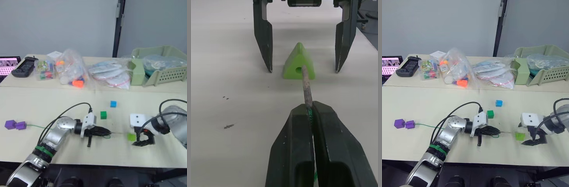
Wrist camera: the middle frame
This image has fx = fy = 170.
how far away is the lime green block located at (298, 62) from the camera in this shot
around 6.7in
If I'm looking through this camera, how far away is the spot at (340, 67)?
around 7.0in
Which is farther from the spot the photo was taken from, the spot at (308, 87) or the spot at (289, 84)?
the spot at (289, 84)
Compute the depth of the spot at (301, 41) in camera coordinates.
around 9.7in
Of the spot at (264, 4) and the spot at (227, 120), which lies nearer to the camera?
the spot at (227, 120)
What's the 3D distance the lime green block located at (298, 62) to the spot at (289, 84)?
around 0.9in
